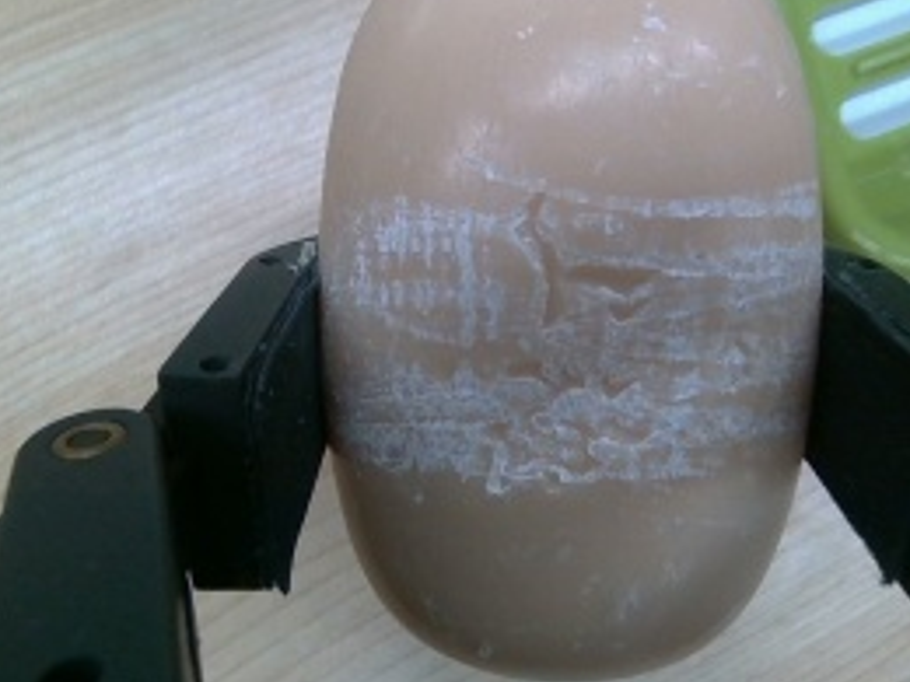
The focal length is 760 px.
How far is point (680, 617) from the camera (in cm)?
7.6
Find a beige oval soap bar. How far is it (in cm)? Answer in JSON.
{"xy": [568, 218], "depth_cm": 6.6}
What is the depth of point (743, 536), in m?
0.08
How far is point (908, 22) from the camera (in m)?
0.15
